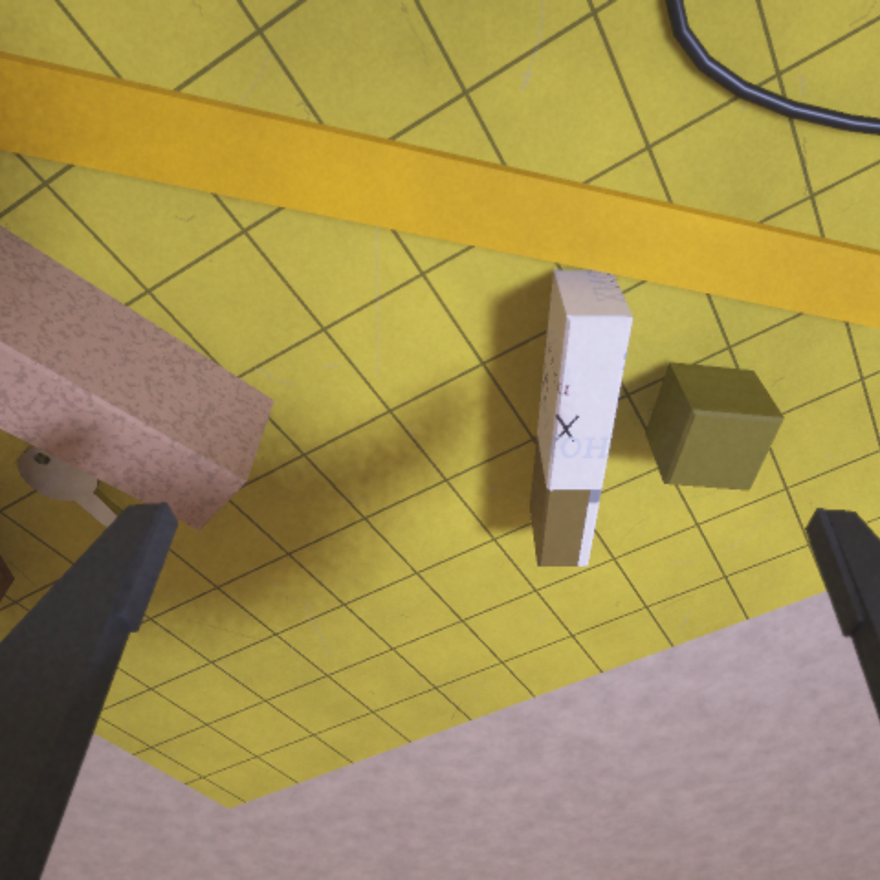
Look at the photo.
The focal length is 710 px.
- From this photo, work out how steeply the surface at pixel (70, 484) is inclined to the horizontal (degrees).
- About 0°.
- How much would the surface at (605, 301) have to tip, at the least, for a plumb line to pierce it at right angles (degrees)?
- About 90°.
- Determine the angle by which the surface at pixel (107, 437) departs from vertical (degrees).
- About 90°.
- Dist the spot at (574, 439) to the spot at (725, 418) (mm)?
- About 36 mm.
